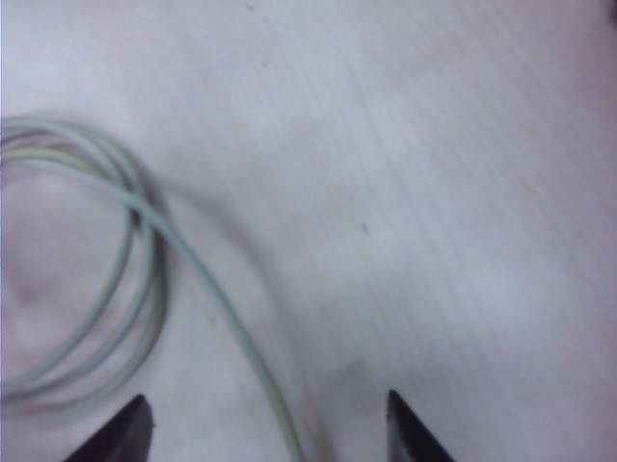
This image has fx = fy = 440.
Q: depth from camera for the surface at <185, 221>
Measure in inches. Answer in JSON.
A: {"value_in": 5.2}
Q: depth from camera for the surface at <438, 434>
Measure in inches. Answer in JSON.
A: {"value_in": 4.6}
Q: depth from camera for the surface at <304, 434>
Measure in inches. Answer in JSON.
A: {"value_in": 4.9}
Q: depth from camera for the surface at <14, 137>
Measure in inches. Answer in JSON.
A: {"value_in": 5.6}
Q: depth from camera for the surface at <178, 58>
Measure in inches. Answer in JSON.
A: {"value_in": 5.3}
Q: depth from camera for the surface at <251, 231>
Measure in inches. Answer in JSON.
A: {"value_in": 5.0}
